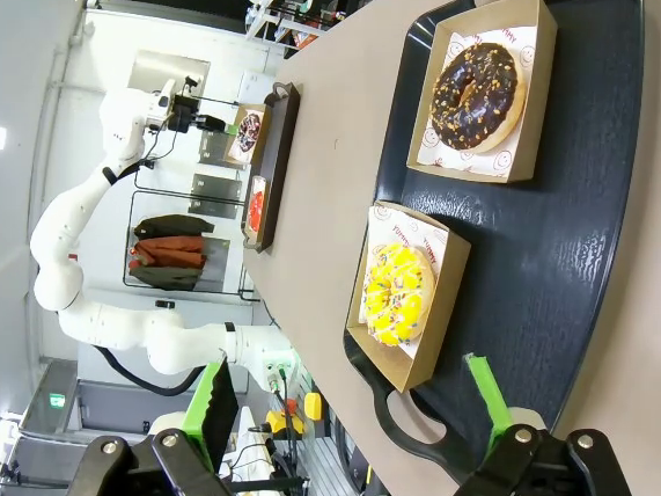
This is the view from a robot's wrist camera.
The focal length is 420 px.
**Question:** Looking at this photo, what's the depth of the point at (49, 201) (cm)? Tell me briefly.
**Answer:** It's roughly 361.6 cm from the lens.

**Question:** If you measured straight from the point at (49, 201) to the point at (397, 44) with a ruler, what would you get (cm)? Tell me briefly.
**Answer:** About 430.6 cm apart.

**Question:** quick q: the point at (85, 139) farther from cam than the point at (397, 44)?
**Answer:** yes

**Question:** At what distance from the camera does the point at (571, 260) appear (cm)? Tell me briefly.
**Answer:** Roughly 23.9 cm.

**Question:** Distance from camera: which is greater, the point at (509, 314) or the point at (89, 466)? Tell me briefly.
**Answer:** That's the point at (509, 314).

